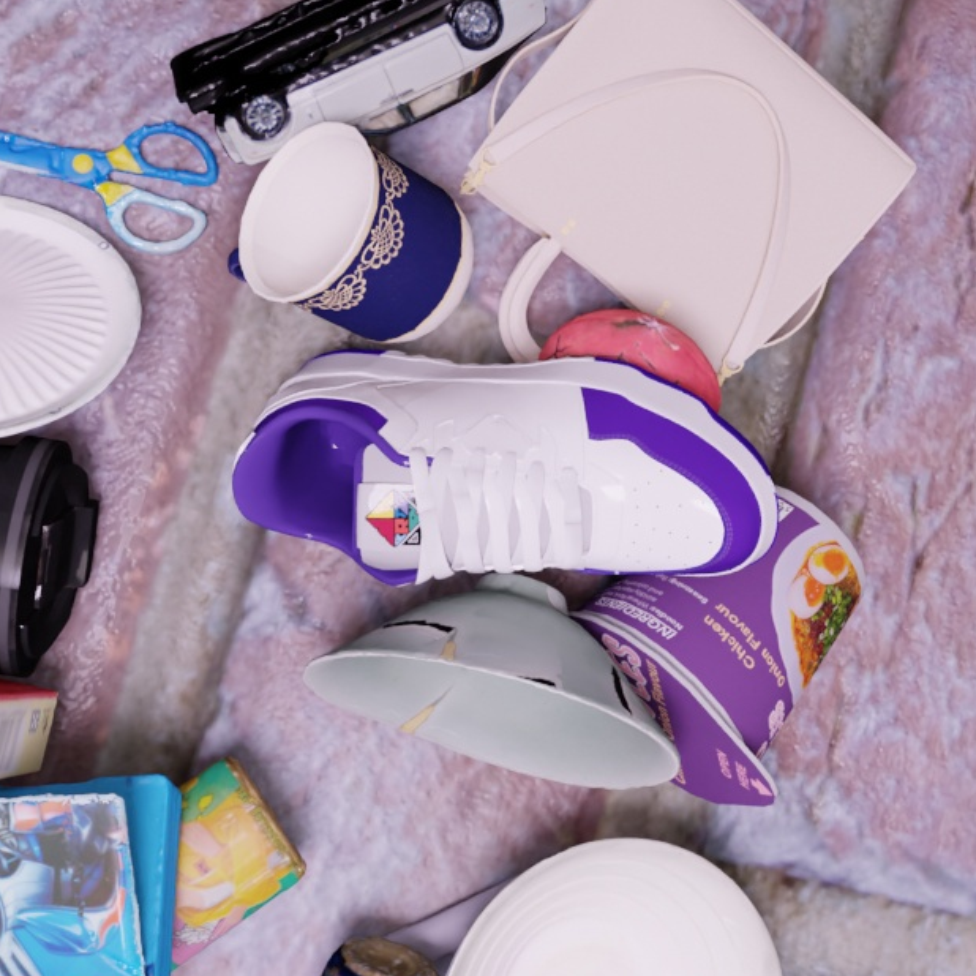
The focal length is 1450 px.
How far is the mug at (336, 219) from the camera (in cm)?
69.2
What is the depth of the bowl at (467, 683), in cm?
65.1
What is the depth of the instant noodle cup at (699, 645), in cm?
70.1
